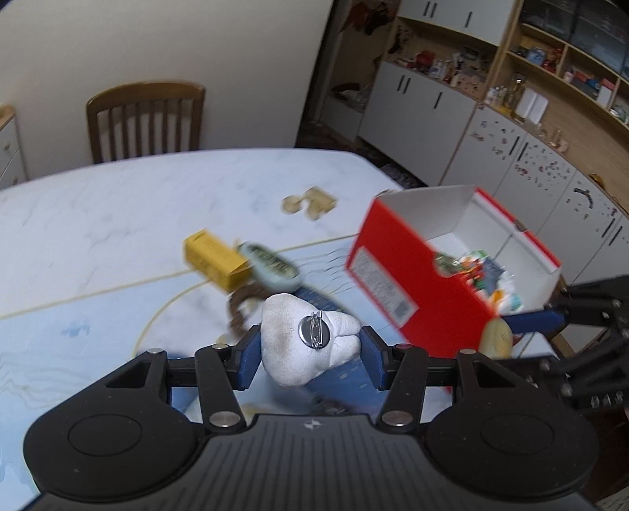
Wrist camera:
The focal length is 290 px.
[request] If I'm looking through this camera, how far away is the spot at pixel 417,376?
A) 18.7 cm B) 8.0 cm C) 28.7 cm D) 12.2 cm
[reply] B
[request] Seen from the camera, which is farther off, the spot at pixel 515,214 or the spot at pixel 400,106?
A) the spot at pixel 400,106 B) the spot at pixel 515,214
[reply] A
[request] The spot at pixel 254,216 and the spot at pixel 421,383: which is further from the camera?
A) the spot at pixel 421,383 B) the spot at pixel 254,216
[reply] B
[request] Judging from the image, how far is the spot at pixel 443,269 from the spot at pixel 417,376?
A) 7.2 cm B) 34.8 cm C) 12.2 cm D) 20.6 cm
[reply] D
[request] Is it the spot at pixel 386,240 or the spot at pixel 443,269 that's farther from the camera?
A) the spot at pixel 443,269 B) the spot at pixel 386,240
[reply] B
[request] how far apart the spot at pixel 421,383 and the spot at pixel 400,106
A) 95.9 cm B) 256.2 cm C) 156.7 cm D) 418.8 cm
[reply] B
